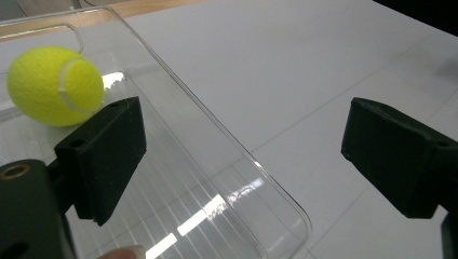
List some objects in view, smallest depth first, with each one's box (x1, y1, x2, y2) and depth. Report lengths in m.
1. yellow tennis ball: [8, 46, 104, 126], 0.171 m
2. clear plastic tray: [0, 8, 311, 259], 0.192 m

